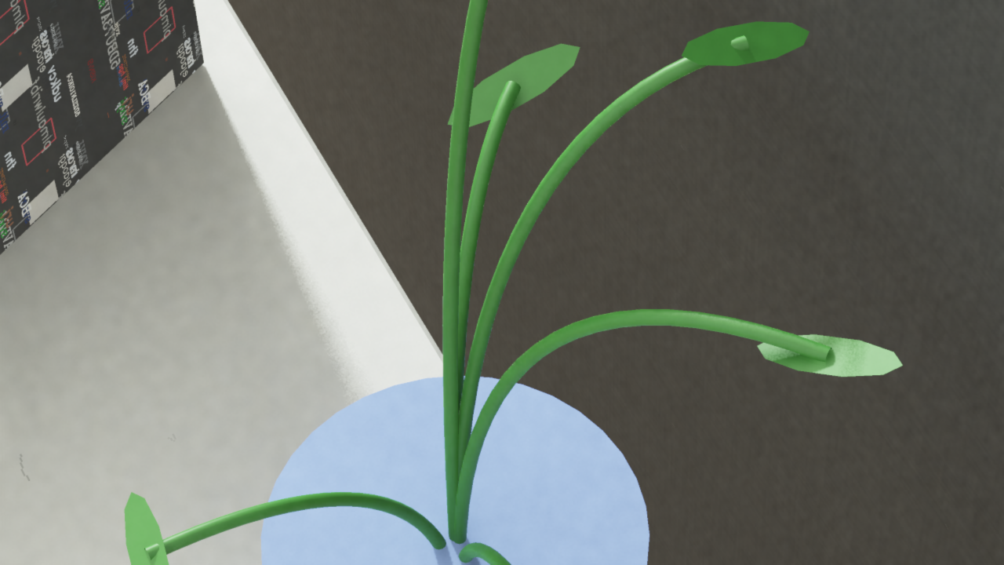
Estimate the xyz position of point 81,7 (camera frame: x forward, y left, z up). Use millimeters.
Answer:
(1028, 138, 90)

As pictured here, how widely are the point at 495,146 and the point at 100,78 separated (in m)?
0.30

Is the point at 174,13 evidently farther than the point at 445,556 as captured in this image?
Yes

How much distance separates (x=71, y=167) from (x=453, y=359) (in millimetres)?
305

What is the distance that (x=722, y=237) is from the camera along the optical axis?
1.21m

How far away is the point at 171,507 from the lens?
1.00 metres

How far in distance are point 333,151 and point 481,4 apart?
1.08 meters

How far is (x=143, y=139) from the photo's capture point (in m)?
1.09

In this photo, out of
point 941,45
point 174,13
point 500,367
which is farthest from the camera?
point 500,367

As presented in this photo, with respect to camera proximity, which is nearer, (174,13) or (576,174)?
(174,13)

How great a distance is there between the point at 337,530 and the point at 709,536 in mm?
524

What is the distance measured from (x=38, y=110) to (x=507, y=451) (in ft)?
0.78

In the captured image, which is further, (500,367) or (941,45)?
(500,367)

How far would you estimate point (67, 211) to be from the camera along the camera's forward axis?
107.5 centimetres

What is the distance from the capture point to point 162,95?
43.28 inches

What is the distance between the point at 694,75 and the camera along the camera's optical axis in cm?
116.6

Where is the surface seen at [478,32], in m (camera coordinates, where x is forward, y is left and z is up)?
(0.709, 0.005, 0.057)

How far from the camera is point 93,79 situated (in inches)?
41.60

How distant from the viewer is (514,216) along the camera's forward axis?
1.48 meters

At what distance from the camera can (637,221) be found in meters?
1.30

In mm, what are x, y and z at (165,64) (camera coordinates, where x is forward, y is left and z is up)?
(1091, 117, 76)

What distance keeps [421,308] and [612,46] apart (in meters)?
0.51

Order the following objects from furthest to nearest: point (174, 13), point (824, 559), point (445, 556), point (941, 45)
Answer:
point (824, 559), point (174, 13), point (941, 45), point (445, 556)
